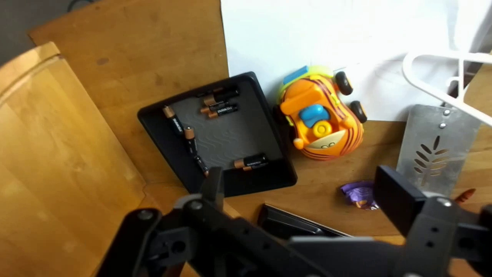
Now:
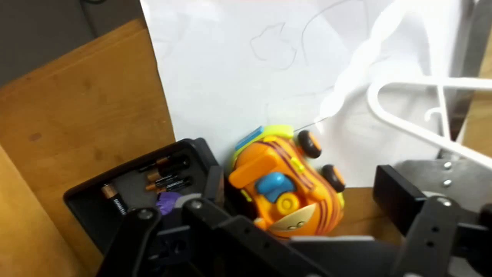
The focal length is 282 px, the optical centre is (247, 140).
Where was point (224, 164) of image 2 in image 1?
[269, 95]
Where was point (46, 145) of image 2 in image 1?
[112, 69]
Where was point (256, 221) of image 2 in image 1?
[295, 141]
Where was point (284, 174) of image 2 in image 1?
[323, 106]
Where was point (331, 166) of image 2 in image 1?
[358, 102]
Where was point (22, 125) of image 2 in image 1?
[91, 50]
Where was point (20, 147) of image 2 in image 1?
[89, 69]
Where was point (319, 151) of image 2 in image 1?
[352, 89]
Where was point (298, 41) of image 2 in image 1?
out of view
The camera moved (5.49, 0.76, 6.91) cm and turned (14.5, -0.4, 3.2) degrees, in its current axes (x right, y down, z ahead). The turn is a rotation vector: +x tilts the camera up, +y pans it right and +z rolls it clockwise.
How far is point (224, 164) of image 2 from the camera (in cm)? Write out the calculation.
Same point in image 1: (269, 95)
Lens distortion: small
With the camera's turn undone = (269, 95) rotated by (-14.5, 0.4, -3.2) degrees = (270, 166)
Shift in x = 270 − 224 = 46 px
Pixels from centre = 270 − 247 = 23 px
Depth = (focal length × move right − pixels from centre × move ahead) / shift = (282 × 5.49 − 23 × 6.91) / 46 = (1548.18 − 158.93) / 46 = 1389.25 / 46 = 30.2 cm
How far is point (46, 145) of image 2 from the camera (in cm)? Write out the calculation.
Same point in image 1: (112, 69)
Lens distortion: small
With the camera's turn undone = (112, 69) rotated by (-14.5, 0.4, -3.2) degrees = (116, 149)
Shift in x = 116 − 46 = 70 px
Pixels from centre = 116 − 247 = -131 px
Depth = (focal length × move right − pixels from centre × move ahead) / shift = (282 × 5.49 − (-131) × 6.91) / 70 = (1548.18 − (-905.21)) / 70 = 2453.39 / 70 = 35.0 cm
